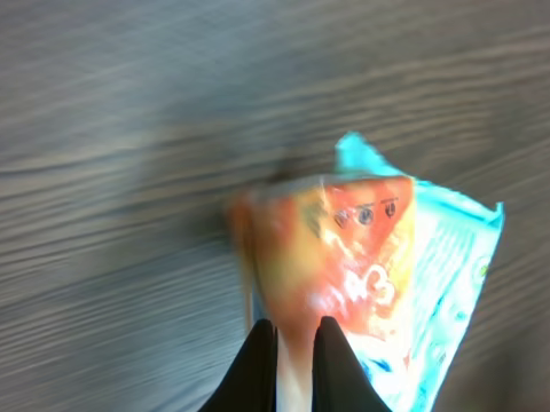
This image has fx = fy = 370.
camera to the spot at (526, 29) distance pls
about 9.6 in

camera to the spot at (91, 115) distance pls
about 7.9 in

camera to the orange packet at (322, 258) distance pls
about 4.2 in

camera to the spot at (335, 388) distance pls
about 2.4 in

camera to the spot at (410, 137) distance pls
about 9.5 in

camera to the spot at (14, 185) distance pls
about 7.9 in

